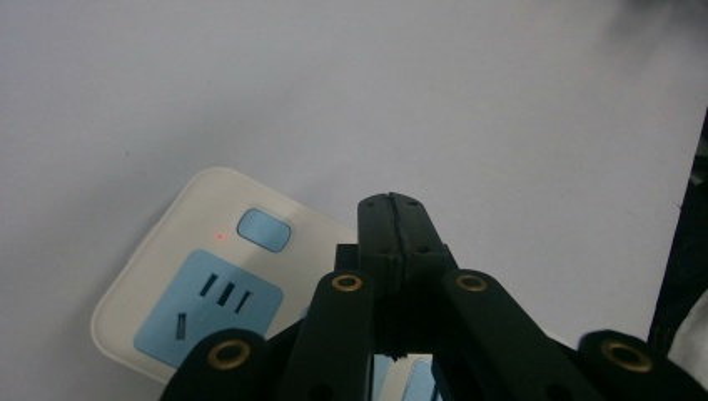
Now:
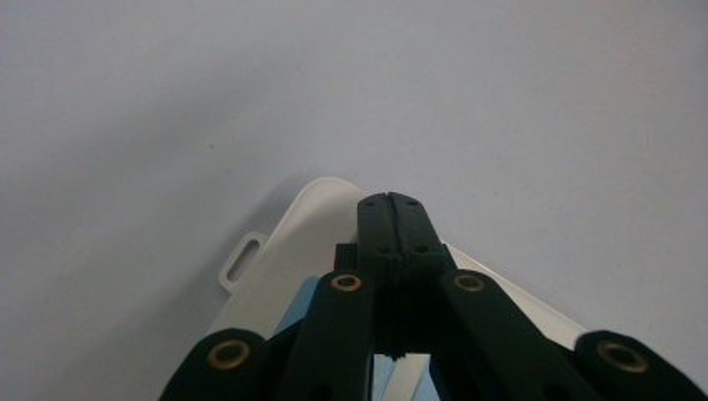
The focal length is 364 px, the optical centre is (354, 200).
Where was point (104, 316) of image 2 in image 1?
[21, 305]
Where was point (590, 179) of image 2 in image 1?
[487, 161]
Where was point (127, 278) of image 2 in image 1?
[45, 270]
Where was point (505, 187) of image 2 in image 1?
[404, 172]
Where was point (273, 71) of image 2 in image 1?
[184, 85]
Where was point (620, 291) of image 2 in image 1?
[517, 257]
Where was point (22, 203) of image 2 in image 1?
out of view
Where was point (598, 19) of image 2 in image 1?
[494, 22]
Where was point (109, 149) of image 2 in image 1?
[29, 160]
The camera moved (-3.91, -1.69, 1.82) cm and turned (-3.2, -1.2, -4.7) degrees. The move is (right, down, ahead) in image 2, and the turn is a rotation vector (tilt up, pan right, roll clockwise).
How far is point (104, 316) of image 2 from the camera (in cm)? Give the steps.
Match in image 1: (21, 305)
Lens distortion: small
Without the rotation = (21, 305) rotated by (3.2, 1.2, 4.7) degrees = (32, 255)
Disparity in x = 32 - 104 = -72 px
Pixels from centre = 32 - 354 = -322 px
Depth = (focal length × move right - pixels from centre × move ahead) / disparity = (364 × (-3.91) - (-322) × 1.82) / (-72) = (-1423.24 - (-586.04)) / (-72) = -837.2 / (-72) = 11.6 cm
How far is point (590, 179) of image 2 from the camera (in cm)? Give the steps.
Match in image 1: (487, 161)
Lens distortion: small
Without the rotation = (487, 161) rotated by (3.2, 1.2, 4.7) degrees = (500, 151)
Disparity in x = 500 - 590 = -90 px
Pixels from centre = 500 - 354 = 146 px
Depth = (focal length × move right - pixels from centre × move ahead) / disparity = (364 × (-3.91) - 146 × 1.82) / (-90) = (-1423.24 - 265.72) / (-90) = -1688.96 / (-90) = 18.8 cm
